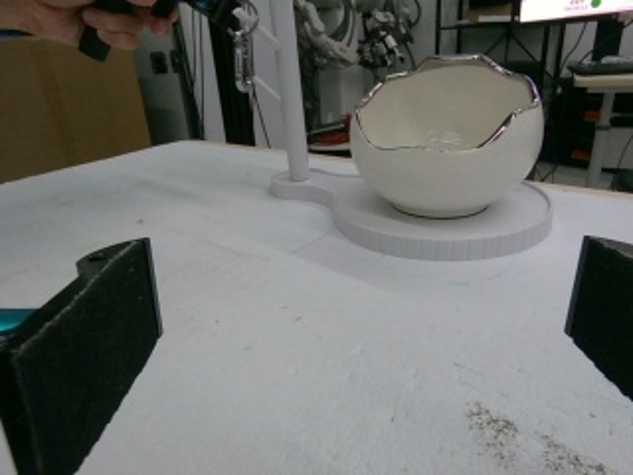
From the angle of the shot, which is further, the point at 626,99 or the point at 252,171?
the point at 626,99

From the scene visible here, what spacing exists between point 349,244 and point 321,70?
302.2 centimetres

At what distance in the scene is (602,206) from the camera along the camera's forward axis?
341mm

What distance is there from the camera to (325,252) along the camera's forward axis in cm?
30.2

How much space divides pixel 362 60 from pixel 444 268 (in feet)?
10.05

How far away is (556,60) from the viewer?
264.2 centimetres

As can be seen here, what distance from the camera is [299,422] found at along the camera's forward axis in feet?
0.55

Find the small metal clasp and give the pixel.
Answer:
[240,48]

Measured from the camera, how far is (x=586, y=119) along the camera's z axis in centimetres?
234.9

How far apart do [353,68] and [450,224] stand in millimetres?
3070

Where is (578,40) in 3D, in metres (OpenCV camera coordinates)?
(1.570, -1.179, 2.555)

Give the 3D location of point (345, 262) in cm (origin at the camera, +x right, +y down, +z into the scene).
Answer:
(1.9, 1.6, 28.7)

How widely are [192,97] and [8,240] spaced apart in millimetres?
1280

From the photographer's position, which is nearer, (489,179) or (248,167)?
(489,179)

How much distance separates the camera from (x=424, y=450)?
5.97 inches

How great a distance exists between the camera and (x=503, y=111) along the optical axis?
0.31 m

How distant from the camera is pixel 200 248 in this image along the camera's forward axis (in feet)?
1.07

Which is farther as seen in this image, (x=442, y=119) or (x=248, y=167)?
(x=248, y=167)
